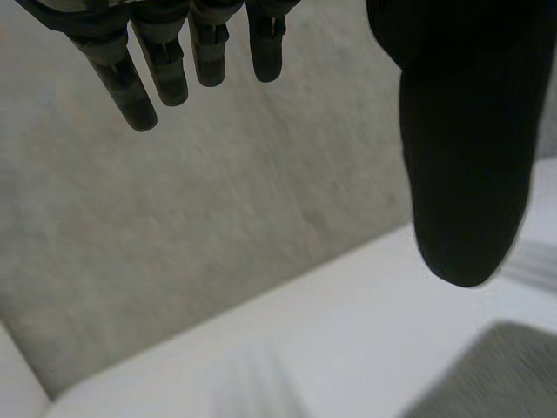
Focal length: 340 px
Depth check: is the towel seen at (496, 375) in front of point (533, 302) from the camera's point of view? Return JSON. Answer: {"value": true}
